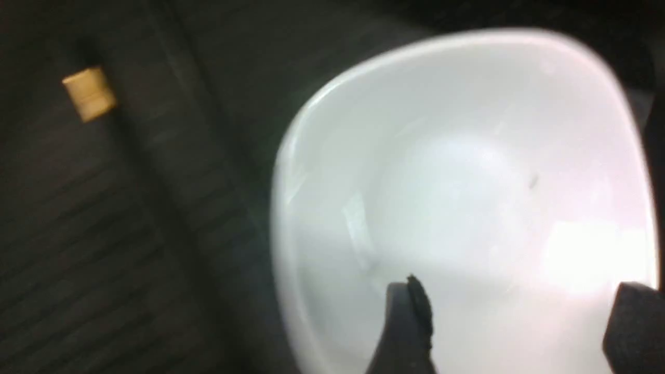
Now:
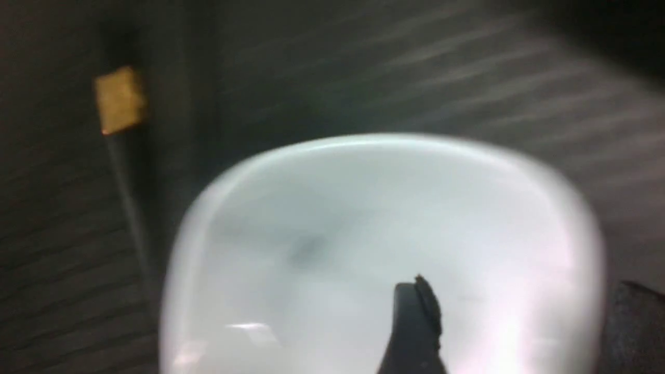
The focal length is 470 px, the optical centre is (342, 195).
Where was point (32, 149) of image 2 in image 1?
out of view
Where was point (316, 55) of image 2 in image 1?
[205, 53]
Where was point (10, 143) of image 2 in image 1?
out of view
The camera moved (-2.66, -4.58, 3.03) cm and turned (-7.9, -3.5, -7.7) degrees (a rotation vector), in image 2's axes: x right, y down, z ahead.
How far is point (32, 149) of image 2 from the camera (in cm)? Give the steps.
Same point in image 1: out of view, so can't triangulate
Depth ≈ 18.3 cm
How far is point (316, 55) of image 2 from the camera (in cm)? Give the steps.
Same point in image 1: (205, 53)
Lens distortion: small
Corrected for the turn = (205, 53) rotated by (7.9, 3.5, 7.7) degrees = (254, -35)
Parallax in y = -35 - 55 = -90 px
Pixels from centre = -35 - 195 = -230 px
Depth = (focal length * move down - pixels from centre * move ahead) / parallax = (470 * (-4.58) - (-230) * 3.03) / (-90) = (-2152.6 - (-696.9)) / (-90) = -1455.7 / (-90) = 16.2 cm
